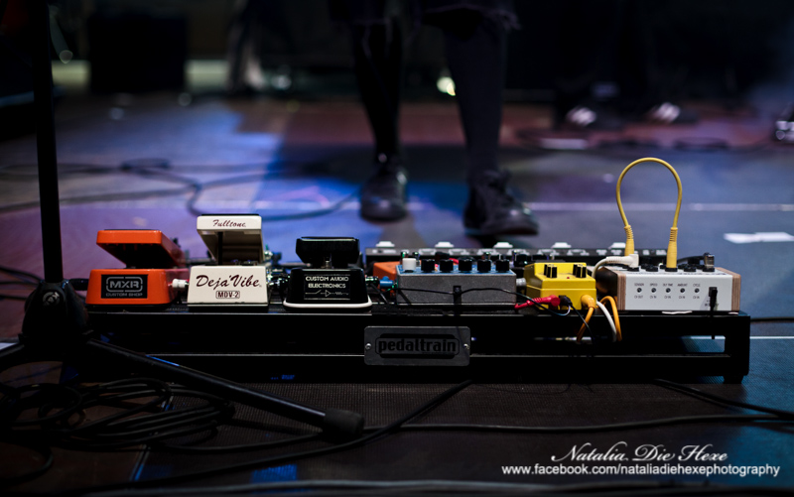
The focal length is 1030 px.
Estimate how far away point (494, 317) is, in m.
1.39
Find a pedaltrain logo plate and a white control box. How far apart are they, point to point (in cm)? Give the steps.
Pedaltrain logo plate: at (417, 345), depth ~ 139.1 cm
White control box: at (670, 289), depth ~ 139.2 cm
Difference in the image plane ~ 35.0 cm
Depth difference = 139.2 - 139.1 = 0.1 cm
Total distance = sqrt(difference in the image plane**2 + depth difference**2) = sqrt(35.0**2 + 0.1**2) = 35.0 cm
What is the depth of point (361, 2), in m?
1.98
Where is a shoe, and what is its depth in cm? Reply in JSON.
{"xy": [496, 209], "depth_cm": 183.2}
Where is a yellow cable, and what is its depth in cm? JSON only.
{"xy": [675, 219], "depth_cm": 144.5}
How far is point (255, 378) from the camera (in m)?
1.40
